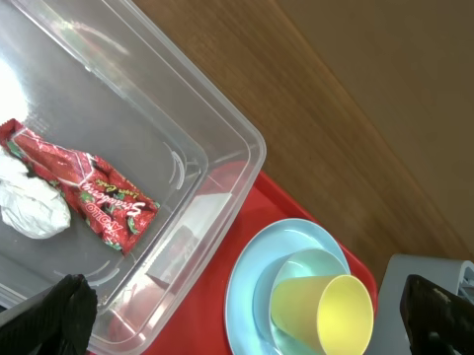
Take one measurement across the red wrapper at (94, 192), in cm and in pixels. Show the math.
Actual size ≈ 13.4 cm
Opposite edges: (8, 121), (142, 232)
Size in pixels = sqrt((142 - 8)^2 + (232 - 121)^2) = 174 px
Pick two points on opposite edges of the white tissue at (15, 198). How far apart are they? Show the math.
Actual size ≈ 3.3 cm
Opposite edges: (2, 215), (32, 177)
Size in pixels = sqrt((32 - 2)^2 + (215 - 177)^2) = 48 px
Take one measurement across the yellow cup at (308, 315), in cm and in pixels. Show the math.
Actual size ≈ 9.8 cm
Opposite edges: (271, 315), (372, 315)
Size in pixels = 372 - 271 = 101 px
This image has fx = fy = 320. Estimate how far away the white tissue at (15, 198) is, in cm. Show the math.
Depth = focal length * actual size / size in pixels = 320 * 3.3 / 48 = 22.0 cm
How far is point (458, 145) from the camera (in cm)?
48.9
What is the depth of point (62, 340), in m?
0.08
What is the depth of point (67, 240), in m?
0.26
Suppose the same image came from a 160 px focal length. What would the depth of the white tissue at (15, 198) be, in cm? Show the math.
Depth = focal length * actual size / size in pixels = 160 * 3.3 / 48 = 11.0 cm
